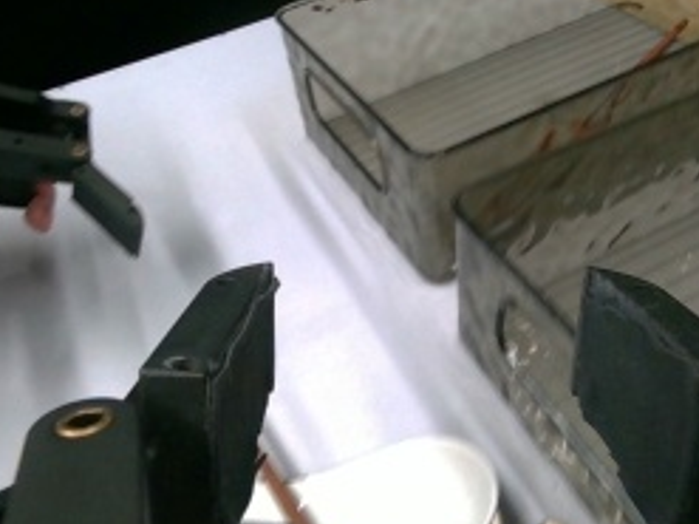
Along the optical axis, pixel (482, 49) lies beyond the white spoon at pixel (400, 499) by 19.3 cm.
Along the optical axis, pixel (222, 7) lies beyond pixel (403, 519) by 36.1 cm.
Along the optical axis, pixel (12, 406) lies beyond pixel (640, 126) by 4.4 cm.
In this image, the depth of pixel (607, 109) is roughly 25.4 cm.
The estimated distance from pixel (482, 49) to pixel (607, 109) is 16.6 cm.
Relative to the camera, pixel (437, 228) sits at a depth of 25.7 cm.
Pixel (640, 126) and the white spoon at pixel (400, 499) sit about 16.4 cm from each other.
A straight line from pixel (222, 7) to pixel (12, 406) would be 41.5 cm long.
